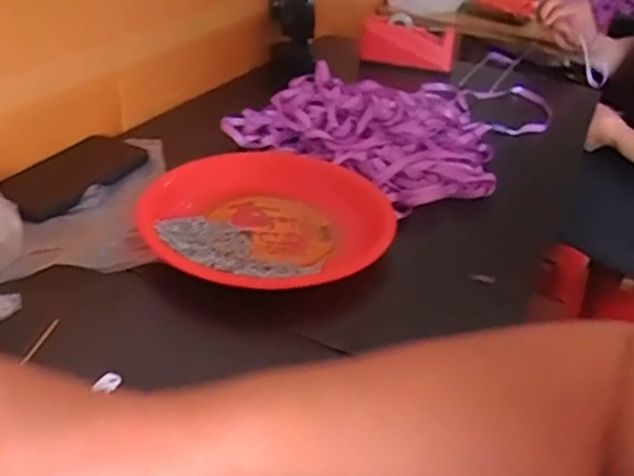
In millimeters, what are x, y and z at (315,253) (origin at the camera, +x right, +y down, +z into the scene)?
(-1, 14, 584)

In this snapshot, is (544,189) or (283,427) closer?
(283,427)

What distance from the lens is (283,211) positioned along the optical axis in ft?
2.06

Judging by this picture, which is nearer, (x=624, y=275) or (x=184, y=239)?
(x=184, y=239)

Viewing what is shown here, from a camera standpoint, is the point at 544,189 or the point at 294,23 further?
the point at 544,189

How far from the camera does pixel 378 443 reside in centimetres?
29.4

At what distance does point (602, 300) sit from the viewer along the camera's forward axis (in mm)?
1143

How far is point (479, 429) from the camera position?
0.998 ft

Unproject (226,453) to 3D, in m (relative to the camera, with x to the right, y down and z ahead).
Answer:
(-0.034, 0.082, 0.249)

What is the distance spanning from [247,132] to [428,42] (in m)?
0.41

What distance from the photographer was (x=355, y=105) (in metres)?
0.75

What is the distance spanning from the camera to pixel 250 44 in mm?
1005

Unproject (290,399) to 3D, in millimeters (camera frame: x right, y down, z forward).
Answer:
(-11, 68, 275)

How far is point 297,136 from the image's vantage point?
2.480 ft

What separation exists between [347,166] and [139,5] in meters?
0.31

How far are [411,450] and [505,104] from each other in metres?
0.83

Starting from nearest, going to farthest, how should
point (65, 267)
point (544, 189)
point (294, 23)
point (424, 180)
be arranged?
1. point (65, 267)
2. point (424, 180)
3. point (294, 23)
4. point (544, 189)

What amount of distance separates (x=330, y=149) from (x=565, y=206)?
55.5cm

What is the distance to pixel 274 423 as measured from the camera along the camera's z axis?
26.5cm

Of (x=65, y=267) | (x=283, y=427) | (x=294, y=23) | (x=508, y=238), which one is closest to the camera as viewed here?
(x=283, y=427)

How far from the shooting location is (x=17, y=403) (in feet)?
0.76

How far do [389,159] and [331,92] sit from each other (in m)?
0.13

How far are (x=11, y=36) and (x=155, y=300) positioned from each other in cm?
33.9
